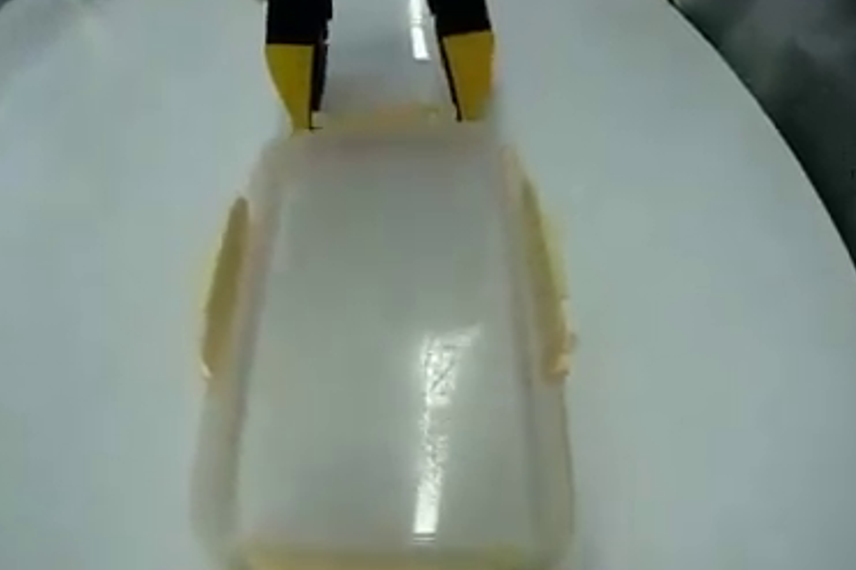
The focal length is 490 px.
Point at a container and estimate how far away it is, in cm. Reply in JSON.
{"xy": [384, 458], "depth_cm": 13.3}
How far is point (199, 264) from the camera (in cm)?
18.4
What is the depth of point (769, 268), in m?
0.16
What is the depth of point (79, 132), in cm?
25.3
